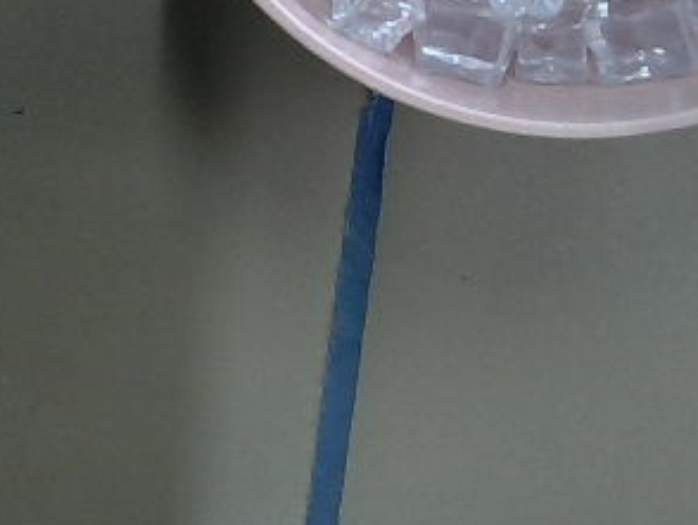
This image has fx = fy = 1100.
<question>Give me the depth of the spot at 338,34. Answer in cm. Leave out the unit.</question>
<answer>26.1</answer>
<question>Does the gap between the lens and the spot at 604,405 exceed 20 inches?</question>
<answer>no</answer>
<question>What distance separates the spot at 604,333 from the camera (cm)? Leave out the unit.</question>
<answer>34.7</answer>
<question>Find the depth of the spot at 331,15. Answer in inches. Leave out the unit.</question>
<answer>10.5</answer>
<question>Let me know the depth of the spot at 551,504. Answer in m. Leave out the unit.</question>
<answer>0.353</answer>
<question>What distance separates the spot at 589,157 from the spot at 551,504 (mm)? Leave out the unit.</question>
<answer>109</answer>
